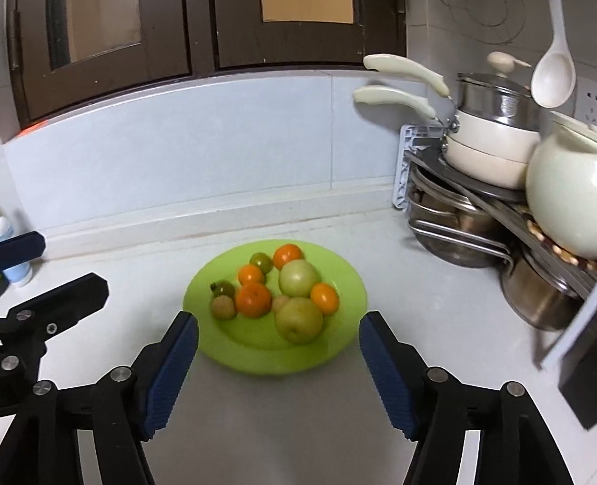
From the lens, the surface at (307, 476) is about 18.8 cm away.
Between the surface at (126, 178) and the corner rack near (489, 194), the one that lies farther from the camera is the surface at (126, 178).
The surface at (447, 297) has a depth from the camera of 35.5 cm.
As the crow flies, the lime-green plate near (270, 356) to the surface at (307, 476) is 12.8 cm.
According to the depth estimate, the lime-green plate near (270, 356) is 27.9 cm from the camera.
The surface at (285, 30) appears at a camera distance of 39.3 cm.
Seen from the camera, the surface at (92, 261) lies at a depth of 42.1 cm.
